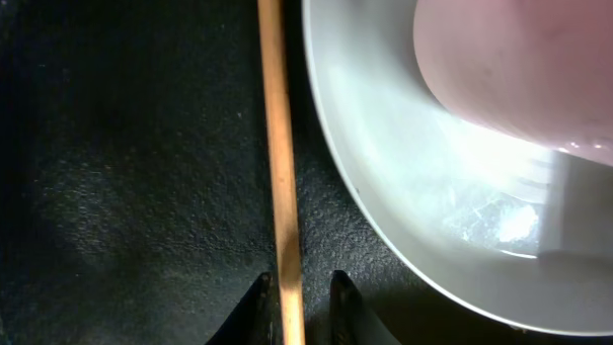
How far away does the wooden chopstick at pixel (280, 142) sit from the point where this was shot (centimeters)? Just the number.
9.7
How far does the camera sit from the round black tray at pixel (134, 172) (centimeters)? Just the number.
10.2
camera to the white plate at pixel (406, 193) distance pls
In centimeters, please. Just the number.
10.4
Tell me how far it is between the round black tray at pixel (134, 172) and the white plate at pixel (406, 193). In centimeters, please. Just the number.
8.6
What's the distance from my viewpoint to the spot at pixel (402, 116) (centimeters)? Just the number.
10.4
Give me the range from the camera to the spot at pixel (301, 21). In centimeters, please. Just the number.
9.9
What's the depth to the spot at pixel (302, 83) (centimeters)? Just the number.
10.2
